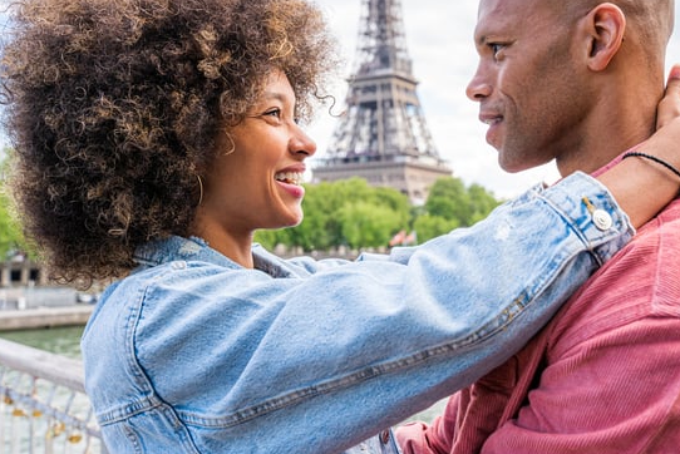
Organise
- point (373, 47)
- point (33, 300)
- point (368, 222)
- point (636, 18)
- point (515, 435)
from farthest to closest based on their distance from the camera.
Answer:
point (373, 47), point (368, 222), point (33, 300), point (636, 18), point (515, 435)

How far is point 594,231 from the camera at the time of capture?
1.13 m

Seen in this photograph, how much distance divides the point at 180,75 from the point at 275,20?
242mm

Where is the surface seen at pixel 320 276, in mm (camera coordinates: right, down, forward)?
(-27, 70, 1232)

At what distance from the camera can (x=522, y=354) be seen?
121cm

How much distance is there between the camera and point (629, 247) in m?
1.11

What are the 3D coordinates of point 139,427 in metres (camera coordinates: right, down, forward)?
(-0.31, 0.31, 1.39)

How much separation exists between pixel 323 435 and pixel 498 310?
32cm

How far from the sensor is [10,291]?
4267 centimetres

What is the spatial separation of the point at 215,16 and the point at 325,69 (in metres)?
0.45

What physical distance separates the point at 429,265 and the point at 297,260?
799 millimetres

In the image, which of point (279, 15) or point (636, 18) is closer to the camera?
point (636, 18)

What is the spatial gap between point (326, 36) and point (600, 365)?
117 centimetres

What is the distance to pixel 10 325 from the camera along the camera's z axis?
35327 millimetres

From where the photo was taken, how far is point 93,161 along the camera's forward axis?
1571 mm

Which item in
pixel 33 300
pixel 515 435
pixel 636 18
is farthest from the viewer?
pixel 33 300

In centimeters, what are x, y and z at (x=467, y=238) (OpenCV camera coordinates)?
(18, 2, 118)

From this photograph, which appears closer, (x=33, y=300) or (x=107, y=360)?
(x=107, y=360)

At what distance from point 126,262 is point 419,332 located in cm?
78

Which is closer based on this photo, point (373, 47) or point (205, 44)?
point (205, 44)

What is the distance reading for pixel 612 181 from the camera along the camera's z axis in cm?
121

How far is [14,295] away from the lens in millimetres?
42048

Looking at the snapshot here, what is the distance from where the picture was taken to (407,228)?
182 ft
